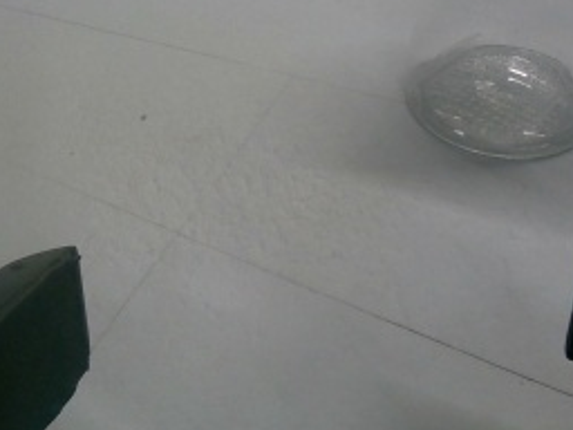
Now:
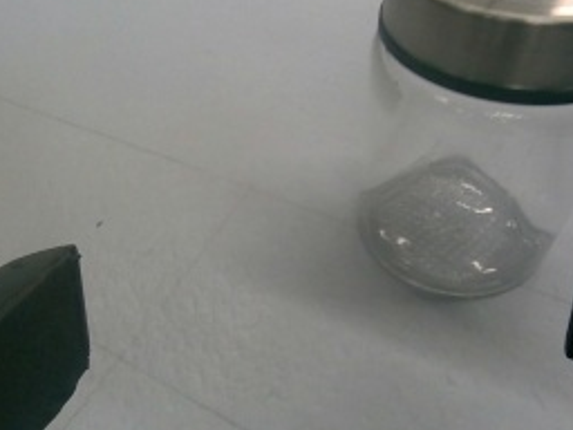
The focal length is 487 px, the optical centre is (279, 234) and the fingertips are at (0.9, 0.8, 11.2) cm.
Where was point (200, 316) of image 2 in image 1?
[253, 192]
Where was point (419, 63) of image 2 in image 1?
out of view
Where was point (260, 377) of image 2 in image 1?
[320, 242]
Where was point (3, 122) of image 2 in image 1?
[35, 34]
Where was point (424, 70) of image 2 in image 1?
out of view
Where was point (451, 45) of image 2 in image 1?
out of view
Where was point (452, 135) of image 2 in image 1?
[499, 9]
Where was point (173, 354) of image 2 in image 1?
[230, 227]
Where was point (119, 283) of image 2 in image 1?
[170, 168]
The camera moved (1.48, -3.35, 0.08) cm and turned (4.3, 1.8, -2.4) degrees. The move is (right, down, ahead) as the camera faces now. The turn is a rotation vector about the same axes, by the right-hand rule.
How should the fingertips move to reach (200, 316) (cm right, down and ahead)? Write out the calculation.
In image 1: (253, 192)
Lens distortion: small
Without the rotation = (253, 192) rotated by (-4.3, -1.8, 2.4) degrees = (239, 227)
Shift in y = 227 - 316 = -89 px
Pixels from centre = 227 - 234 = -7 px
Depth = (focal length × move down - pixels from centre × move ahead) / shift = (487 × (-3.35) - (-7) × 0.08) / (-89) = (-1631.45 - (-0.56)) / (-89) = -1630.89 / (-89) = 18.3 cm
Right of the camera = (x - centre x) × depth / focal length = (200 - 279) × 18.3 / 487 = -3.0 cm
Down from the camera = (y - centre y) × depth / focal length = (316 - 234) × 18.3 / 487 = 3.1 cm
From the fingertips = (right, down, depth) - fingertips = (-3.0, 3.1, 18.3) - (0.9, 0.8, 11.2) = (-3.9, 2.3, 7.1) cm
If I closed now, would that point be between the fingertips? no
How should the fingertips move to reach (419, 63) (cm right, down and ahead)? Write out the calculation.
In image 1: out of view, so can't triangulate
Estimated depth ≈ 12.6 cm
Right of the camera = (x - centre x) × depth / focal length = (419 - 279) × 12.6 / 487 = 3.6 cm
Down from the camera = (y - centre y) × depth / focal length = (63 - 234) × 12.6 / 487 = -4.4 cm
From the fingertips = (right, down, depth) - fingertips = (3.6, -4.4, 12.6) - (0.9, 0.8, 11.2) = (2.7, -5.2, 1.4) cm
If I closed now, would that point be between the fingertips? no
